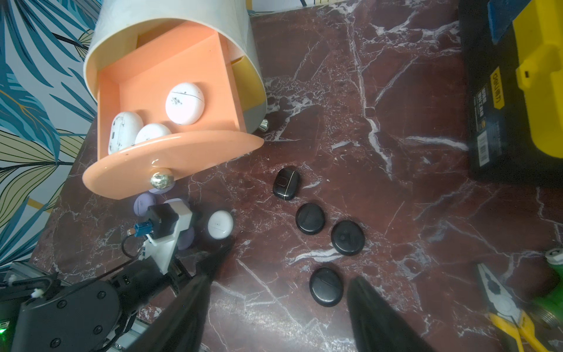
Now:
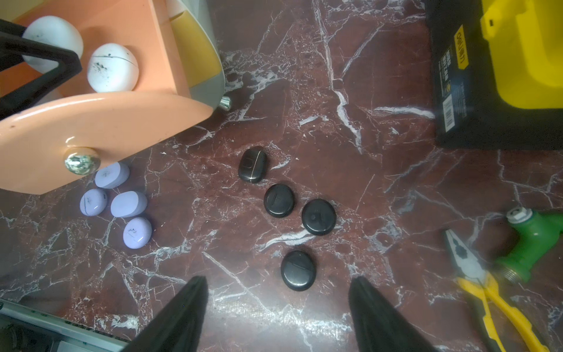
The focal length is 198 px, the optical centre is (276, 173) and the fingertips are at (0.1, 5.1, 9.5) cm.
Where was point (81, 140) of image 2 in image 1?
[163, 162]
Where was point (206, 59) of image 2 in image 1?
[254, 91]
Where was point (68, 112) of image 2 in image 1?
[165, 146]
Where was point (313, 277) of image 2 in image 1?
[340, 294]
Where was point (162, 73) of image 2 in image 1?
[224, 109]
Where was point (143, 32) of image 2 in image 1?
[210, 72]
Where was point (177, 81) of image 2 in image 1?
[239, 118]
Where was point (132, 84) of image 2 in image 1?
[199, 115]
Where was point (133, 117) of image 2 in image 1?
[206, 148]
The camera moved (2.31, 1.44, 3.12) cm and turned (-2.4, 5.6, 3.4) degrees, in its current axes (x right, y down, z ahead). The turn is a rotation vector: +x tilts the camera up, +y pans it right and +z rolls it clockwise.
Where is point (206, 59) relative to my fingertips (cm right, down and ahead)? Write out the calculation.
Same point in image 1: (254, 91)
Lens distortion: small, but non-square pixels can throw off triangulation
Depth by eye ≈ 26.0 cm
Right of the camera ≈ -9.2 cm
Down from the camera ≈ -13.9 cm
From the fingertips = (right, down, depth) − fingertips = (-9.2, -13.9, 26.0) − (0.1, 5.1, 9.5) = (-9.3, -19.0, 16.5) cm
Between the fingers? no
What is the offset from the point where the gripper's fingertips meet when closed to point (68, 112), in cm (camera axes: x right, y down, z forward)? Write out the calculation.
Same point in image 1: (165, 146)
Lens distortion: small
With the camera's turn undone = (165, 146) rotated by (2.4, -5.6, -3.4) degrees = (135, 143)
Shift in x = 135 − 68 = 67 px
Pixels from centre = 135 − 276 = -141 px
Depth = (focal length × move right − pixels from centre × move ahead) ÷ shift = (198 × 2.31 − (-141) × 3.12) ÷ 67 = (457.38 − (-439.92)) ÷ 67 = 897.3 ÷ 67 = 13.4 cm
Right of the camera ≈ -14.1 cm
Down from the camera ≈ -3.8 cm
From the fingertips = (right, down, depth) − fingertips = (-14.1, -3.8, 13.4) − (0.1, 5.1, 9.5) = (-14.2, -8.9, 3.9) cm
Between the fingers? no
